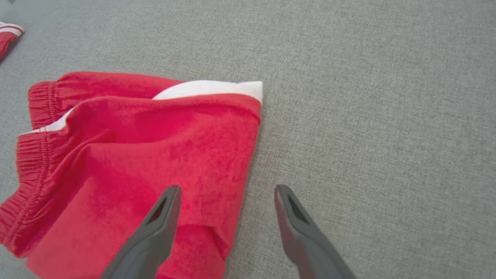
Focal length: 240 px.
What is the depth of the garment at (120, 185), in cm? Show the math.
Real span ≈ 14.4 cm
Edges: (16, 154), (237, 220)
Span in the image = √((237 - 16)² + (220 - 154)²) = 231 px
Distance = focal length × real span / span in the image = 240 × 14.4 / 231 = 15.0 cm
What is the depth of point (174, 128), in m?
0.146
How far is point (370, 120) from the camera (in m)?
0.153
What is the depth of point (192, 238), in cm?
13.2
